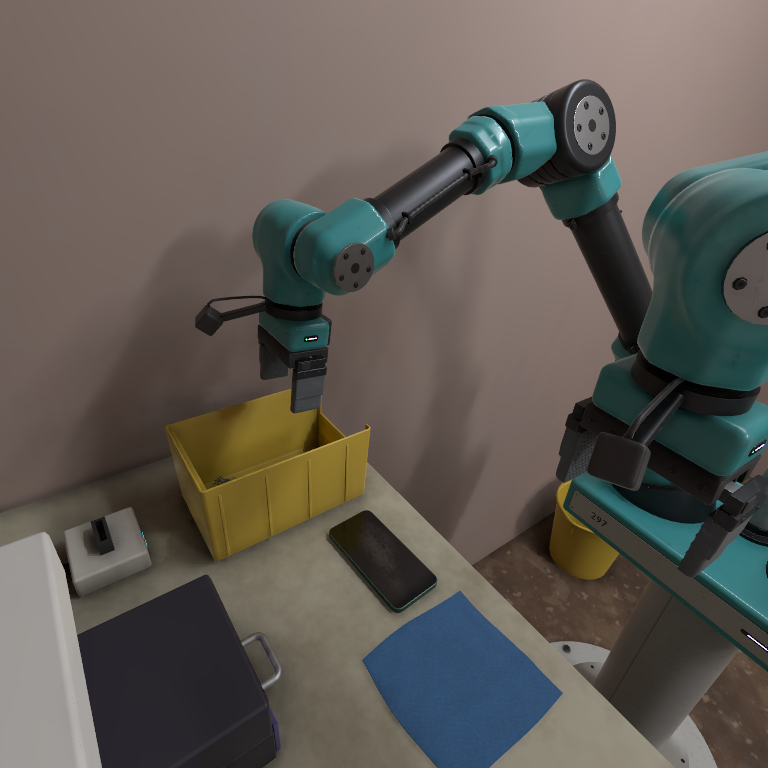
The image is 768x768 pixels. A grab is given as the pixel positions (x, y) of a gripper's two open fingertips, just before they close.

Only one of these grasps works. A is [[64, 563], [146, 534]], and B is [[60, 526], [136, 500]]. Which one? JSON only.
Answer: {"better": "A", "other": "misses"}

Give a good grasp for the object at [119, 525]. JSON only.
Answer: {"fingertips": [[64, 565], [145, 532]]}

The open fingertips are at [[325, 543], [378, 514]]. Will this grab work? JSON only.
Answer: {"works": false, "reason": "off_balance"}

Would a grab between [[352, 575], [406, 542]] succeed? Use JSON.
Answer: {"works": true}

